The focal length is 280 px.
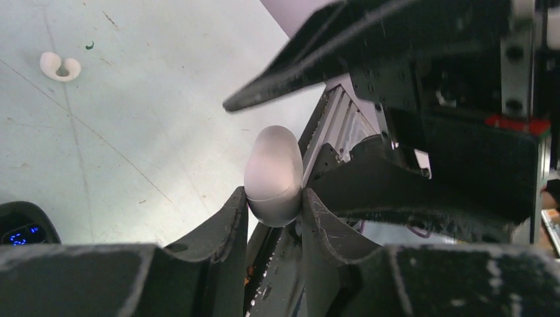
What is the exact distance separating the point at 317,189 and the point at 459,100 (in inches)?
3.63

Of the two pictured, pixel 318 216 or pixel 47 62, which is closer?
pixel 318 216

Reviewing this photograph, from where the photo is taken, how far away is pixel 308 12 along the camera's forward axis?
57.0 cm

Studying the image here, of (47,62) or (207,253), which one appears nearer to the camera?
(207,253)

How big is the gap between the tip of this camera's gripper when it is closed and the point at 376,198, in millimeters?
55

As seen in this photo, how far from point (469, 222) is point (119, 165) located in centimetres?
26.1

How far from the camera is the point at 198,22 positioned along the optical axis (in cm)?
39.5

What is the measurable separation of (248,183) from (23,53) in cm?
24.1

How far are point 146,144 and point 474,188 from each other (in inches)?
10.46

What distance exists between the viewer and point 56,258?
3.3 centimetres

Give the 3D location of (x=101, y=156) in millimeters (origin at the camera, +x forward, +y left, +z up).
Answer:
(242, 155, 3)

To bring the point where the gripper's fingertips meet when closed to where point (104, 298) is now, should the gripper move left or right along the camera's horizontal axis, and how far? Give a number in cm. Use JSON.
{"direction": "left", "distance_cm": 1.7}

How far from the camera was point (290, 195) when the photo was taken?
127mm

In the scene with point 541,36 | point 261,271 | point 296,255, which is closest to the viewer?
point 541,36

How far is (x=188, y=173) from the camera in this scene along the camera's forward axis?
0.970ft

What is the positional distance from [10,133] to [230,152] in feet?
0.647

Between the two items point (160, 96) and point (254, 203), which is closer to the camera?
point (254, 203)

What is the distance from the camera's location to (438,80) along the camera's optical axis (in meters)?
0.135

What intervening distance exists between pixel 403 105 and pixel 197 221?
0.722 ft

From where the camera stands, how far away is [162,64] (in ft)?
1.063

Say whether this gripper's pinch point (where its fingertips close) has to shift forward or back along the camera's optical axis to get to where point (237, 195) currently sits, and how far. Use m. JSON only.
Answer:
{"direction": "back", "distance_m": 0.022}

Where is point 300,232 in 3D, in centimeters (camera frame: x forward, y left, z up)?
(36.2, -2.3, -9.4)

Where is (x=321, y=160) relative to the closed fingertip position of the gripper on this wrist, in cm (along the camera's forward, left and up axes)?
(31.6, -6.7, 1.6)

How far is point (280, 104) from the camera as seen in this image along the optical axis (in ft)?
1.519

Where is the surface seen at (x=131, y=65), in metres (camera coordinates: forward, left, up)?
(0.295, 0.158, 0.098)

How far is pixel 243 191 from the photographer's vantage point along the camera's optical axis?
134 millimetres

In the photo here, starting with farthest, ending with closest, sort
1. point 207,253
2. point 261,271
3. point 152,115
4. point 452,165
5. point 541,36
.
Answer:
point 261,271, point 152,115, point 452,165, point 541,36, point 207,253
